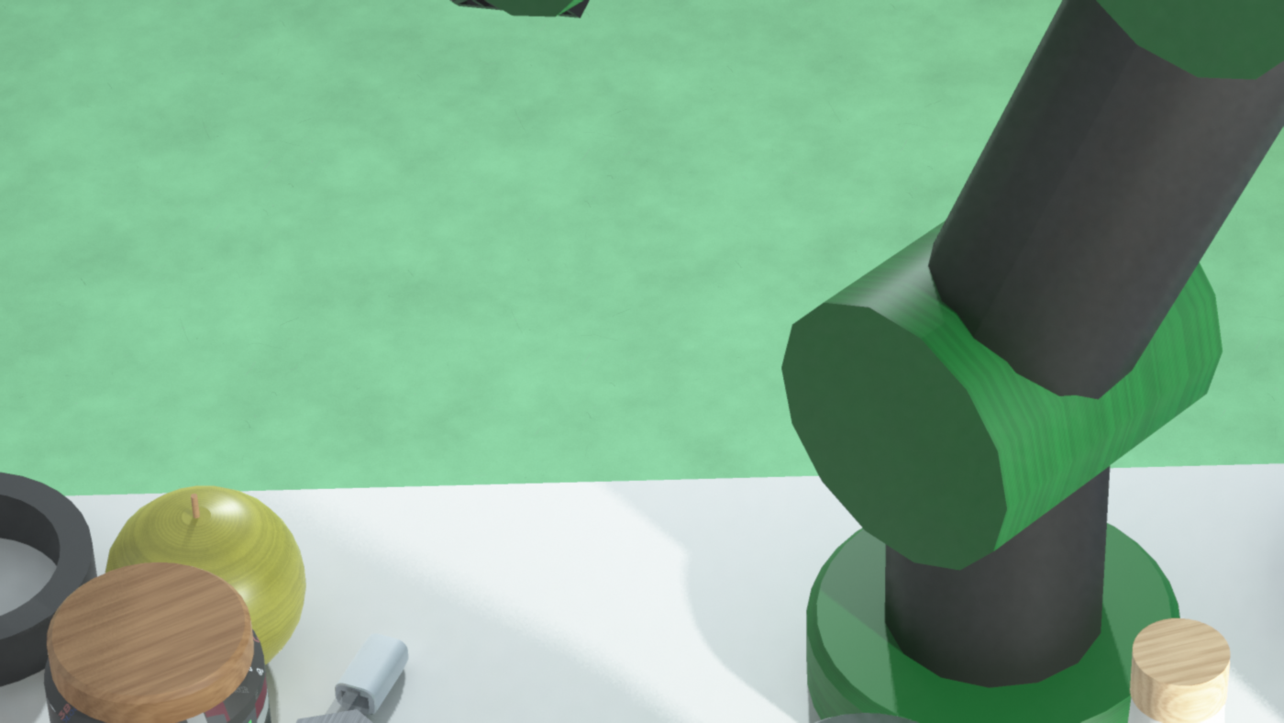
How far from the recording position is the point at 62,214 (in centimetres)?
329.9

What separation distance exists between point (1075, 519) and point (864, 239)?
166.2cm

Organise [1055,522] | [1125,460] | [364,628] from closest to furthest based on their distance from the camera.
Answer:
[1055,522] < [364,628] < [1125,460]

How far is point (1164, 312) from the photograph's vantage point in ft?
4.988

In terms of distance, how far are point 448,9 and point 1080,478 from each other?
1.969m

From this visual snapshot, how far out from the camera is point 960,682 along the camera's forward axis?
1640mm

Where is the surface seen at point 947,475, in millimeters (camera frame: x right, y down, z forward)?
(106, 40, 1545)

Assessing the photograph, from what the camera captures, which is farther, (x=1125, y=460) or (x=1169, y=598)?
(x=1125, y=460)

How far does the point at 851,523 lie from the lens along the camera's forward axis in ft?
5.773

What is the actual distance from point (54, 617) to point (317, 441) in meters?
1.544

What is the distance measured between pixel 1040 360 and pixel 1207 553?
0.251 m

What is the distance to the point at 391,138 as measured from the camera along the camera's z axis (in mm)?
3360

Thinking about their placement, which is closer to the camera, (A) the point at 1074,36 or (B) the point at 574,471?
(A) the point at 1074,36

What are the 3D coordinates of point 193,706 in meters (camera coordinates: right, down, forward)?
(-0.154, 0.119, 1.527)

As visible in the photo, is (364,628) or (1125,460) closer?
(364,628)

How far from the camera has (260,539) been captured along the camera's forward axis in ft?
5.467

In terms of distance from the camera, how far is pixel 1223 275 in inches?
126.35

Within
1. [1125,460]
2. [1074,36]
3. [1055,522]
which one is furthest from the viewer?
[1125,460]

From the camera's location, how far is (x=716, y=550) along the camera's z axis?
175.0 cm

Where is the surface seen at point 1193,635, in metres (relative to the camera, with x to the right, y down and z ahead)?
(0.171, 0.085, 1.374)

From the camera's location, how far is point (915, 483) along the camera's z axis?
5.122ft

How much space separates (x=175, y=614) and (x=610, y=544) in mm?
253

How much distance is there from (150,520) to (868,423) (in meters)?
0.287
